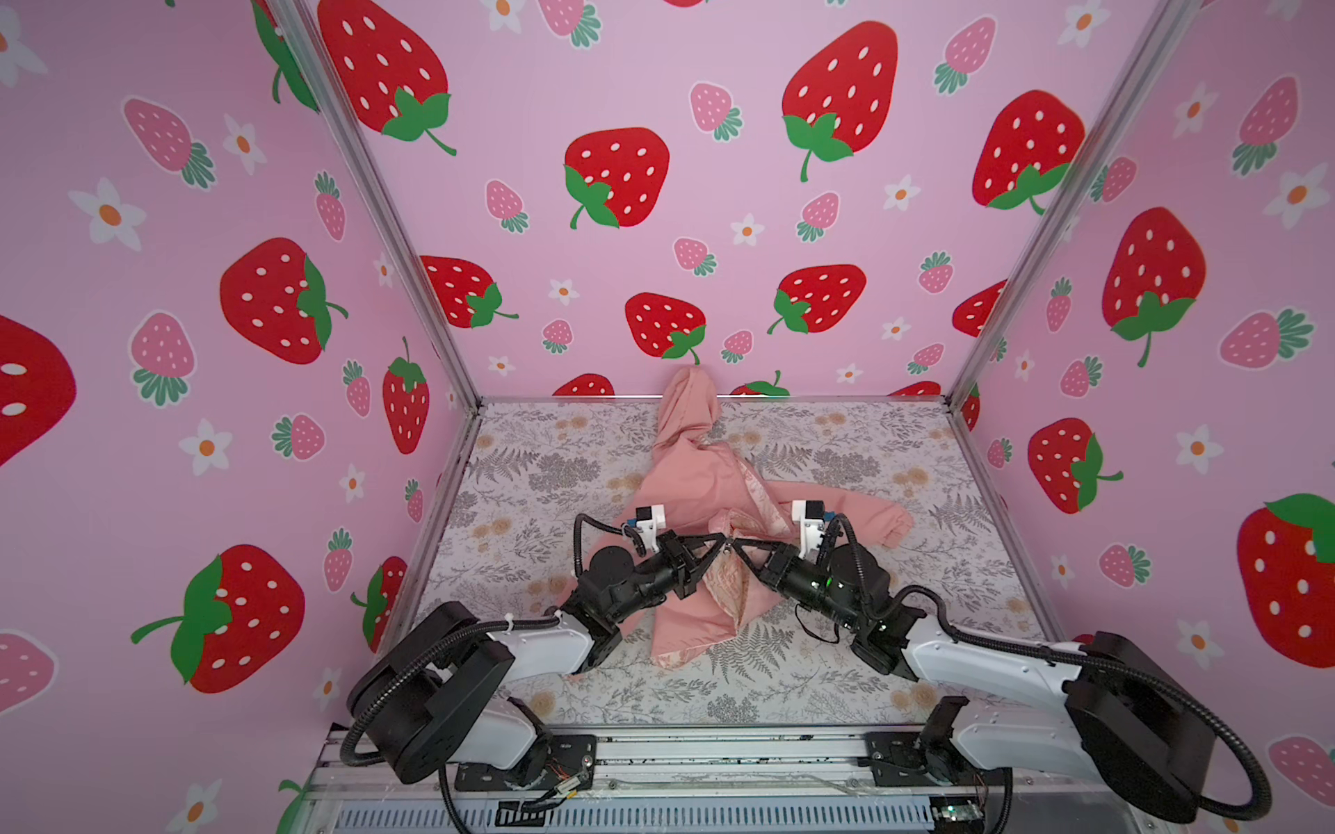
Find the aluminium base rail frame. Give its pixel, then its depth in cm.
(717, 781), 74.5 cm
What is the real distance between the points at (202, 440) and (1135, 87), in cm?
133.7
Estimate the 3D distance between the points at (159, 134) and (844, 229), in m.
0.944
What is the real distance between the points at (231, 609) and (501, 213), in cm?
73.0
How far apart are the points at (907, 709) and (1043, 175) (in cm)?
92.9
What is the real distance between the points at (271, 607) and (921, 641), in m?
0.837
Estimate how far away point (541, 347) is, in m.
1.161
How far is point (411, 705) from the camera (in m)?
0.440
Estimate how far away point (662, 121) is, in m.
0.820
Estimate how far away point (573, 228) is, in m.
0.955
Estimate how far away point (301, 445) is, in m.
0.728
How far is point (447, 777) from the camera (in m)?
0.724
